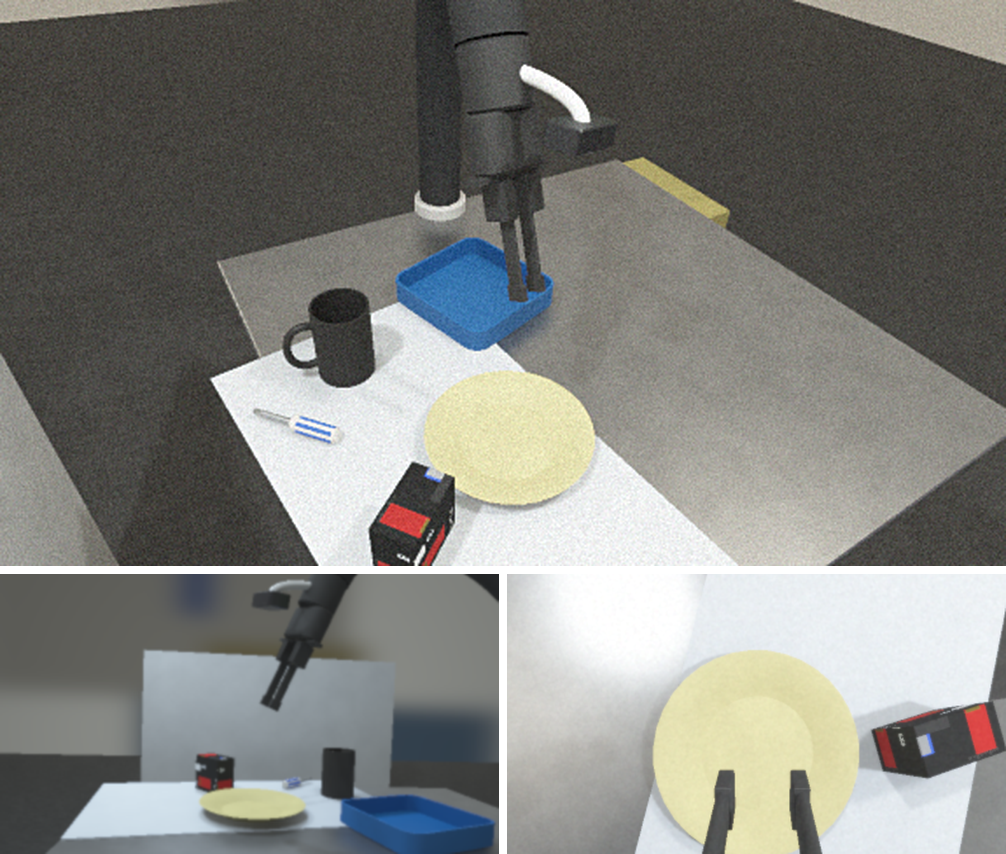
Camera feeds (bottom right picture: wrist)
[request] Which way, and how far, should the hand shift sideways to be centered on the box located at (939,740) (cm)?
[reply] My estimate is 14.8 cm right.
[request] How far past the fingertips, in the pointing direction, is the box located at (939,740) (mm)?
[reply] Something like 140 mm.
